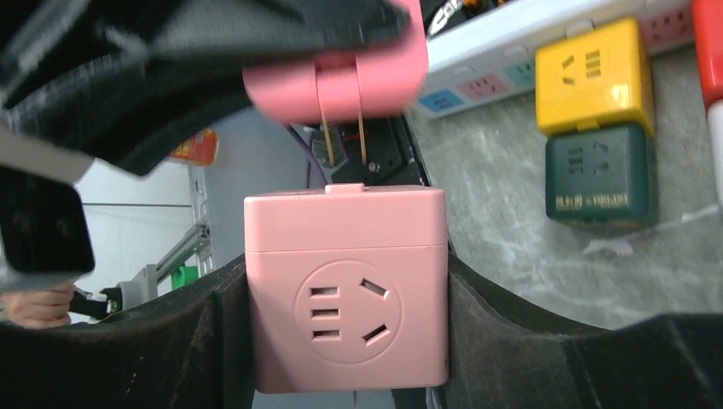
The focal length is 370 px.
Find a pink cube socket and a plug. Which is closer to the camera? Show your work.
Pink cube socket: pixel (345, 290), depth ≈ 10.2 cm
Plug: pixel (341, 81), depth ≈ 12.7 cm
Compare the depths: 10.2 < 12.7
Closer to the camera: pink cube socket
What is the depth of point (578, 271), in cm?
28.2
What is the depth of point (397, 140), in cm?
41.2
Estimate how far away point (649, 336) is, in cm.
3.8
